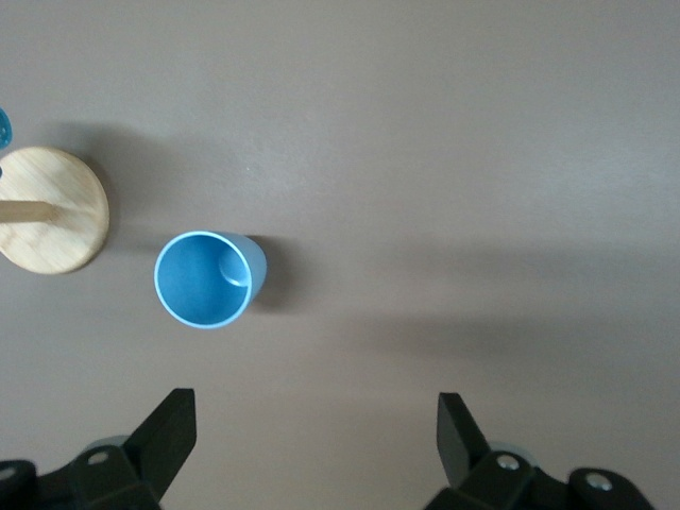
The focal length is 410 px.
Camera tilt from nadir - 8°
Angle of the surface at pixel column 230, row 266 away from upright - 85°
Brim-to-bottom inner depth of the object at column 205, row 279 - 4in
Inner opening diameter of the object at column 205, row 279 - 3in
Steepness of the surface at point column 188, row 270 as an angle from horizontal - 85°
